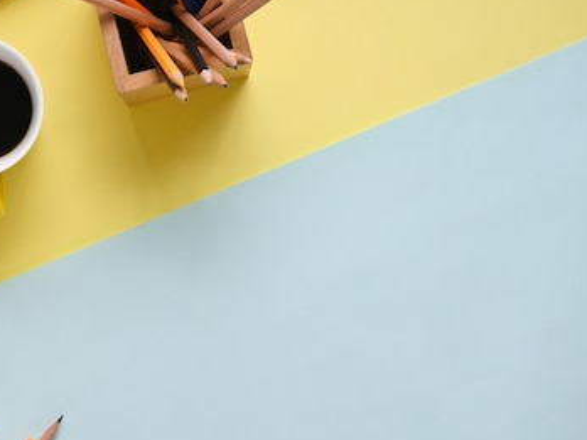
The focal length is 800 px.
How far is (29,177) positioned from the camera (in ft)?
1.87

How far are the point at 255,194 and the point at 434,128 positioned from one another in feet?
0.46

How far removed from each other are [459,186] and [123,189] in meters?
0.25

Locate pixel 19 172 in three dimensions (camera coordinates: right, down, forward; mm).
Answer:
(-200, -35, 571)

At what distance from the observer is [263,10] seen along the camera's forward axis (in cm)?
59

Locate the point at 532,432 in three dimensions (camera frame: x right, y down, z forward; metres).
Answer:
(0.18, 0.16, 0.61)

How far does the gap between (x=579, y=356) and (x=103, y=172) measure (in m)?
0.38

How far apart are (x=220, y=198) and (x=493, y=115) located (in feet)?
0.69

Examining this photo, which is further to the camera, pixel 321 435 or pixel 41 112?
pixel 321 435

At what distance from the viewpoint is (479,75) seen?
60 centimetres

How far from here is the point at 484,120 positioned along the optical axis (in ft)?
1.98

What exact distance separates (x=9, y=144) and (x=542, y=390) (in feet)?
1.40

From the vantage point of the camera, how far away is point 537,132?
24.0 inches

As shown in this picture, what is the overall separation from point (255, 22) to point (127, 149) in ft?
0.43

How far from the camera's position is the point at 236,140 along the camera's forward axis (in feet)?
1.92

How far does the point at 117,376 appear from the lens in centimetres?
58

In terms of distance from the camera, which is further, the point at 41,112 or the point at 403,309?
the point at 403,309

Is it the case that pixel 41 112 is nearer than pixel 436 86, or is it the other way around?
pixel 41 112

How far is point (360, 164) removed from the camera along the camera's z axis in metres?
0.59

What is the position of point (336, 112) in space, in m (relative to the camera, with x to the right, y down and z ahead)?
(0.03, -0.08, 0.59)

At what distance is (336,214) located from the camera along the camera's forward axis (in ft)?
1.95
